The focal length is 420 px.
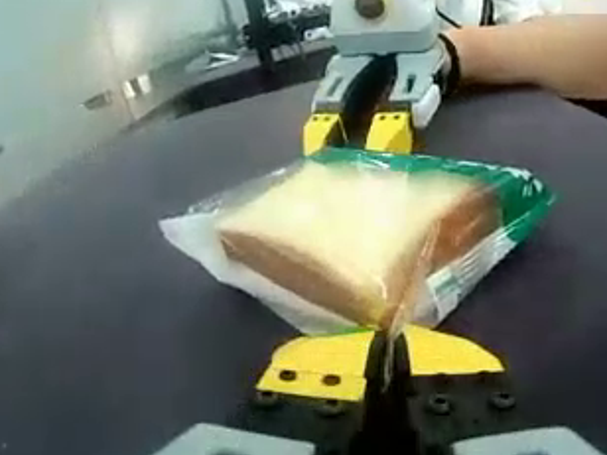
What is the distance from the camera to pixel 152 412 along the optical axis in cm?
14.3

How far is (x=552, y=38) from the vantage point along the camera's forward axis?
0.304 m

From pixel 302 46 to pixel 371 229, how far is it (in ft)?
3.513

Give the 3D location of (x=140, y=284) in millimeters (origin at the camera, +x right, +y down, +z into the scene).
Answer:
(-96, 36, 231)

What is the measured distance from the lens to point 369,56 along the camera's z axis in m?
0.291

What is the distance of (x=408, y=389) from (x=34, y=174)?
0.729 meters

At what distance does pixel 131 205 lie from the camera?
0.361m

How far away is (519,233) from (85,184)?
51.0cm

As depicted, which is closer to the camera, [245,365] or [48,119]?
[245,365]

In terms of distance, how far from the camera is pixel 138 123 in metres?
1.011

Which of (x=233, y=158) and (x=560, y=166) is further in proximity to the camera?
(x=233, y=158)

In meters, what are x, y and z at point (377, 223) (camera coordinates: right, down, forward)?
(0.028, -0.001, 0.156)

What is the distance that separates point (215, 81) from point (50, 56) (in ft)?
1.764

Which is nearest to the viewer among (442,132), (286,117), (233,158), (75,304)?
(75,304)

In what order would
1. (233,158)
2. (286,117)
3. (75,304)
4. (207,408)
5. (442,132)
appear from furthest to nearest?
1. (286,117)
2. (233,158)
3. (442,132)
4. (75,304)
5. (207,408)

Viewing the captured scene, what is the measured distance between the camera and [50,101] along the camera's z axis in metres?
0.661

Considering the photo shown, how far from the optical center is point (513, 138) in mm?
257

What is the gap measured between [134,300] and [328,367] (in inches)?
6.28

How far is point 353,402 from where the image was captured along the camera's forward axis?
79 mm

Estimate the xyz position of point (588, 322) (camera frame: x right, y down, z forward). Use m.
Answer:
(0.094, 0.037, 0.115)

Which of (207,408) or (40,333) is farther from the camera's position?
(40,333)

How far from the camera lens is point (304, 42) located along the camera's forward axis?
44.47 inches

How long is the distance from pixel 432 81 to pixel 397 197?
14.2cm
